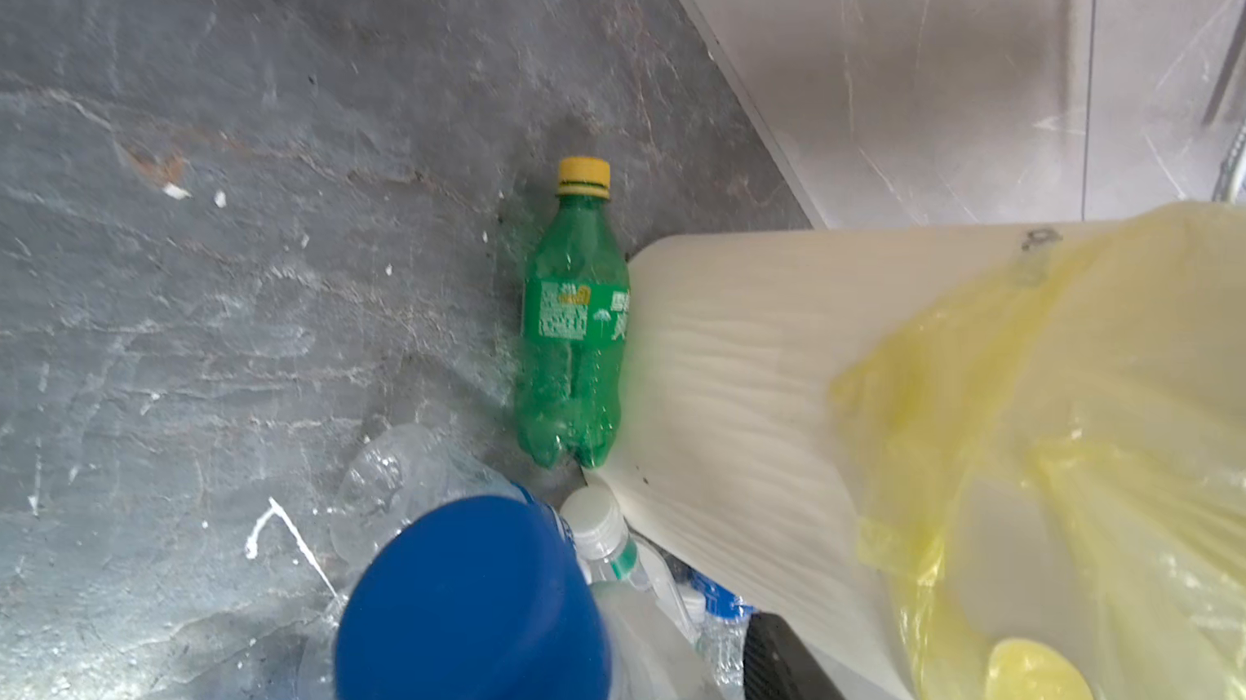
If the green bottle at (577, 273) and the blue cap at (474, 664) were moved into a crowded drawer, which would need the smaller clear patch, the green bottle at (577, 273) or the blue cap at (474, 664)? the blue cap
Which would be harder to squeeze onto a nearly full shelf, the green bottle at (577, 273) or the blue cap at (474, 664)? the green bottle
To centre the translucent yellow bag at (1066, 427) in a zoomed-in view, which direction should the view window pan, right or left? right
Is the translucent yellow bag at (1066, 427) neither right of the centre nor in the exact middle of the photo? no
